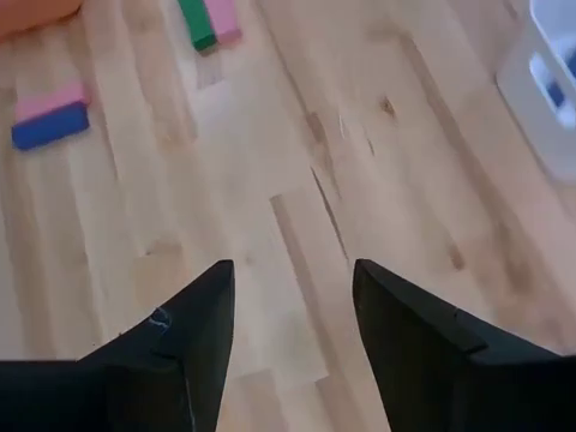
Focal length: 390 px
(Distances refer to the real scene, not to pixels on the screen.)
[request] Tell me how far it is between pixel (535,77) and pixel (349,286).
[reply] Just about 21.0 centimeters.
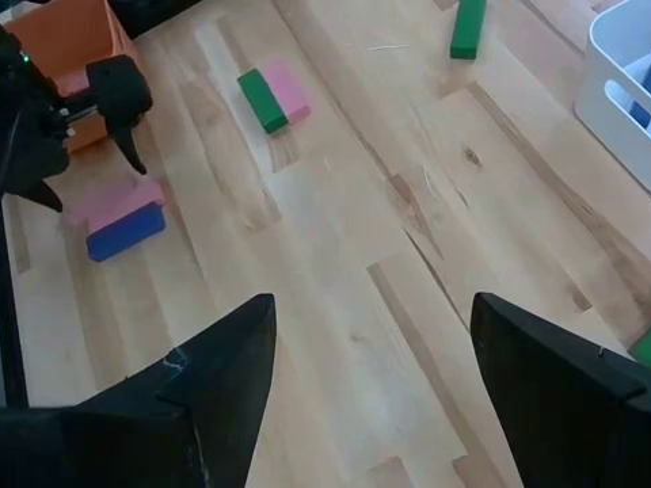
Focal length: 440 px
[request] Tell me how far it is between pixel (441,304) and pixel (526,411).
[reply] Just about 26.4 centimeters.
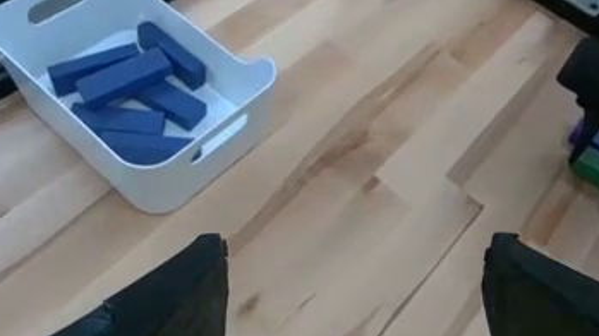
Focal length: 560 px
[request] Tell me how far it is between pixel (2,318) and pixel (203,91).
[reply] Just about 23.3 centimeters.
